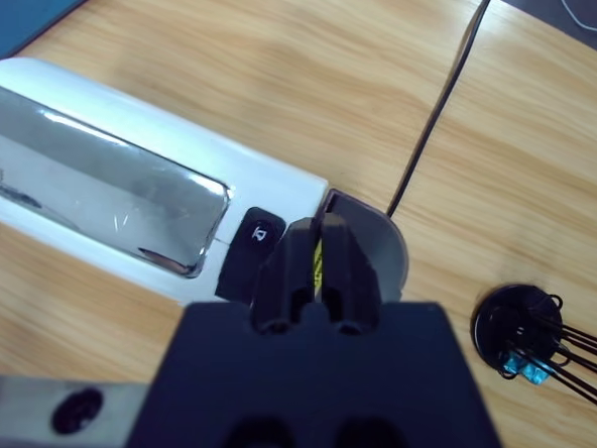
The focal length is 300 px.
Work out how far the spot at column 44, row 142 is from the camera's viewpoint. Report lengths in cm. about 14.9 centimeters
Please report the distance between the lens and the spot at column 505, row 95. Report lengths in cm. about 34.9 centimeters
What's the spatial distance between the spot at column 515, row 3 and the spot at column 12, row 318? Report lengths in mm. about 1658 millimeters
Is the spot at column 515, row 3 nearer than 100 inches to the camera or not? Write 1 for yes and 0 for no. 1
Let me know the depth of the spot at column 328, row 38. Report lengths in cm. about 36.0 centimeters
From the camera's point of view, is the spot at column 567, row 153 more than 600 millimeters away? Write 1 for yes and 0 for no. 0
